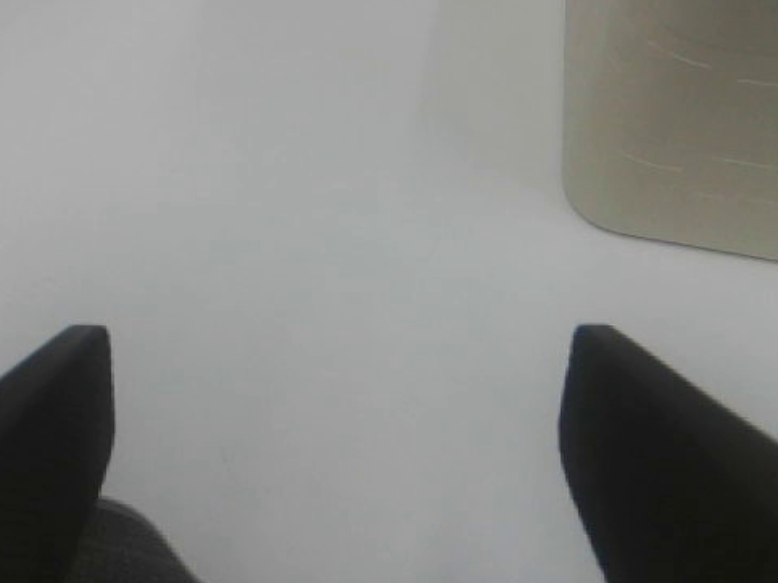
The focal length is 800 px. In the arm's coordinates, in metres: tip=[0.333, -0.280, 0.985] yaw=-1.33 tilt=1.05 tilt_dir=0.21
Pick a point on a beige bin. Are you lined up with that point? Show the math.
Beige bin: pixel (709, 92)
Where the gripper would land if lowered vertically: below the picture
Gap right in the picture ≈ 0.165 m
Gap up in the picture ≈ 0.184 m
Picture right, in the arm's axes = (cos(yaw), sin(yaw)) = (cos(-1.33), sin(-1.33)) = (0.238, -0.971)
Picture up, in the arm's axes = (-sin(yaw), cos(yaw)) = (0.971, 0.238)
Move = gap right × picture right + gap up × picture up = 0.165 × (0.238, -0.971) + 0.184 × (0.971, 0.238) = (0.218, -0.116) m
Target = tip + move = (0.333, -0.280) + (0.218, -0.116) = (0.551, -0.396) m
Distance to move = √(0.218² + (-0.116)²) = 0.247 m
Lined up (within 0.02 m)? 0.247 ≥ 0.02, so no
